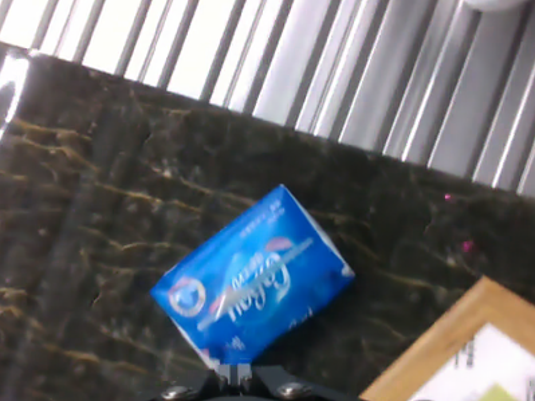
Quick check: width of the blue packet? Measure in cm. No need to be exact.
Approximately 9cm
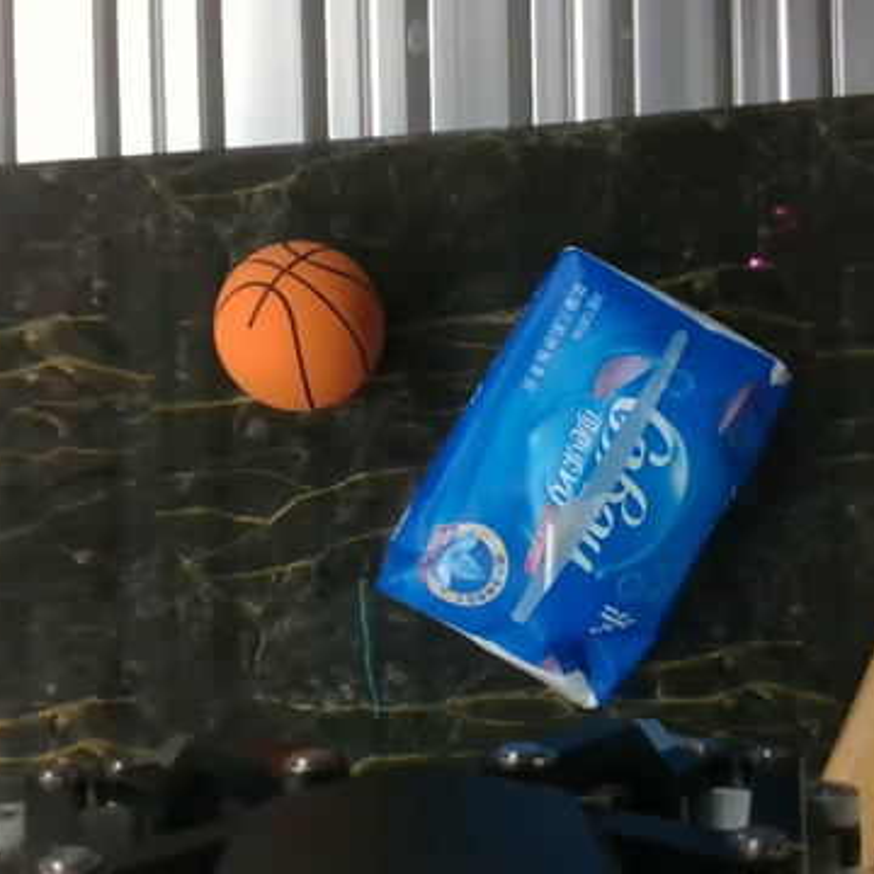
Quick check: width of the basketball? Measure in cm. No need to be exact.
Approximately 6cm
